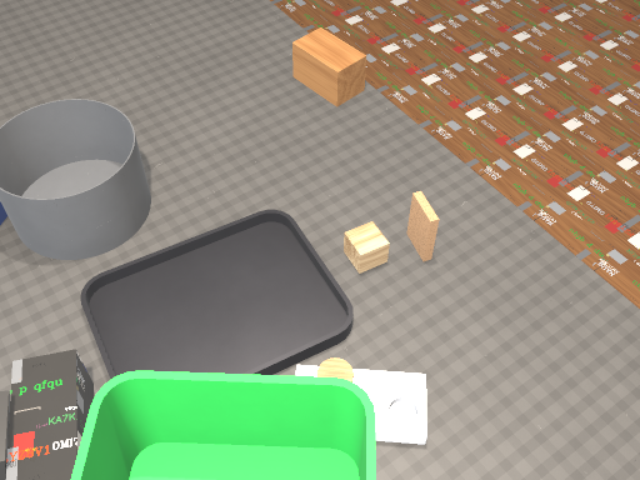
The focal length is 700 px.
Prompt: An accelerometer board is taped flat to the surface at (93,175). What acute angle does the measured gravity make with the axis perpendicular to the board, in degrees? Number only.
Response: 0

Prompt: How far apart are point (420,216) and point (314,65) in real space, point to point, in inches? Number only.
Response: 9.9

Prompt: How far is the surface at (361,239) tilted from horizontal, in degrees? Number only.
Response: 1

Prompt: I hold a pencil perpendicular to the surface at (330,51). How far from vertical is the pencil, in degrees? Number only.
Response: 0

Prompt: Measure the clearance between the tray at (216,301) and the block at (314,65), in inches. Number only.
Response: 7.1

